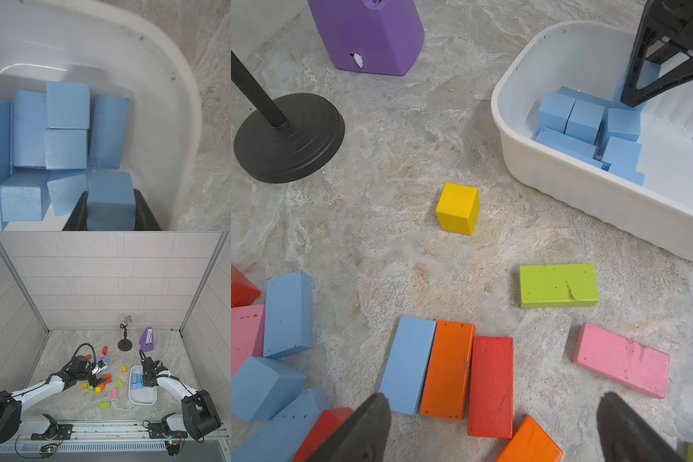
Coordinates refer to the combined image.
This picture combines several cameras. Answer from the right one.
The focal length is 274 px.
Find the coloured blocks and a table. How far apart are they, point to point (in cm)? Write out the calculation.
Coloured blocks: at (491, 383), depth ≈ 18.4 cm
Table: at (368, 225), depth ≈ 25.6 cm
Offset in the image plane ≈ 15.5 cm
Depth offset = 25.6 − 18.4 = 7.2 cm
Straight-line distance = √(offset in the image plane² + depth offset²) = √(15.5² + 7.2²) = 17.1 cm
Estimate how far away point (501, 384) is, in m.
0.184
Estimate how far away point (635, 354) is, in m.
0.190
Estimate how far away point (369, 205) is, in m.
0.265
